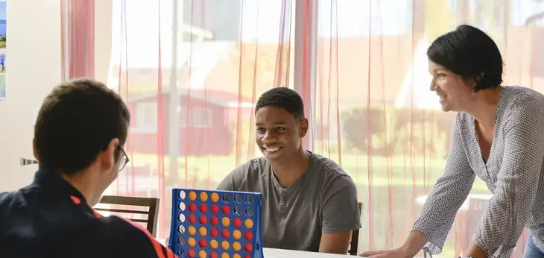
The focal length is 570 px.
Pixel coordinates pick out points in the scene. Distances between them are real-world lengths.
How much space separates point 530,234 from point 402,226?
1098mm

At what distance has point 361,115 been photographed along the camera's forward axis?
2.77m

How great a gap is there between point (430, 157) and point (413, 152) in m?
0.08

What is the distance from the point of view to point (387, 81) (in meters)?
2.73

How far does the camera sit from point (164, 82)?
122 inches

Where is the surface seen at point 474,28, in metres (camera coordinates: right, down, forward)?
(0.53, -0.26, 1.48)

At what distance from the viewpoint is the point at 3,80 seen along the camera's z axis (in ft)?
11.2

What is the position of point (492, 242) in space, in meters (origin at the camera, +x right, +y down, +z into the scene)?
(0.50, 0.26, 1.30)

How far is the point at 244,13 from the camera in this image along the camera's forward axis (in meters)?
2.92

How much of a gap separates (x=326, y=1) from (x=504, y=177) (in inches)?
66.0

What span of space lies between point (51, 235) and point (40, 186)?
0.36 ft

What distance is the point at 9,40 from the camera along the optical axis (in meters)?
3.38

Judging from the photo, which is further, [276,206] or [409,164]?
[409,164]

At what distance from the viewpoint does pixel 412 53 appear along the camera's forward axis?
2.69 metres

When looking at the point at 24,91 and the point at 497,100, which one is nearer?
the point at 497,100

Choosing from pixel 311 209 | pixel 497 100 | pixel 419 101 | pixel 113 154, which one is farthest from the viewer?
pixel 419 101

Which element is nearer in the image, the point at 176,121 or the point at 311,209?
the point at 311,209

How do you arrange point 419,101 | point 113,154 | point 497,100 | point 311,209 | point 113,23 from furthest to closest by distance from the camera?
point 113,23
point 419,101
point 311,209
point 497,100
point 113,154

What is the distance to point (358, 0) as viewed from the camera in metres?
2.75

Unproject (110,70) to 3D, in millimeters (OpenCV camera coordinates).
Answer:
(-886, -321, 3177)

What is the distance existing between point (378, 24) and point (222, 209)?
1627mm

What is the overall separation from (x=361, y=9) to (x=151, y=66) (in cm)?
116

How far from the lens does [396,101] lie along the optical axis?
8.91ft
